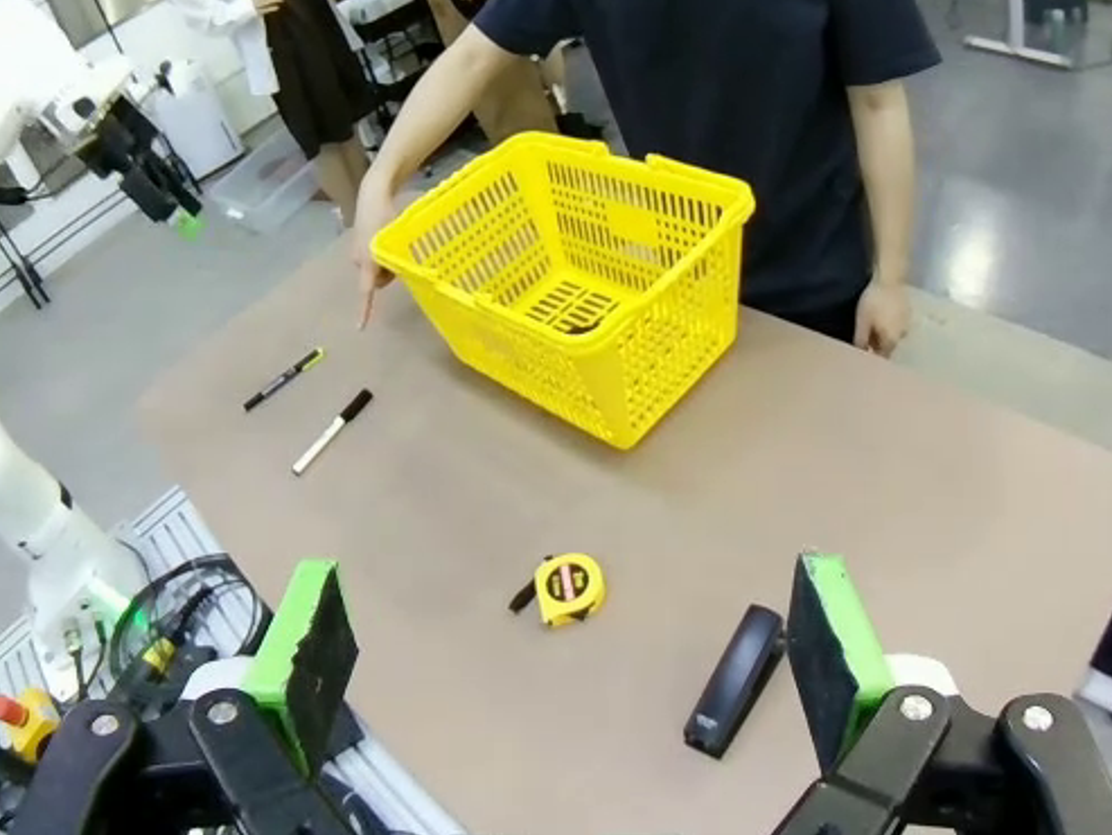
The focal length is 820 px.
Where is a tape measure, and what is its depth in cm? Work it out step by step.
Location: (569, 592)
Endpoints: (540, 614), (594, 560)
Span in the image = √((594 - 540)² + (614 - 560)²) = 76 px
Actual span ≈ 6.7 cm
Distance from the camera = focal length · actual span / span in the image = 820 · 6.7 / 76 = 72.3 cm
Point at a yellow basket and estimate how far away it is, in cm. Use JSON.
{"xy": [574, 267], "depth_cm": 103.2}
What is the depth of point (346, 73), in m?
2.455
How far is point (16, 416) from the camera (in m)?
2.906
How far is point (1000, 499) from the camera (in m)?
0.639
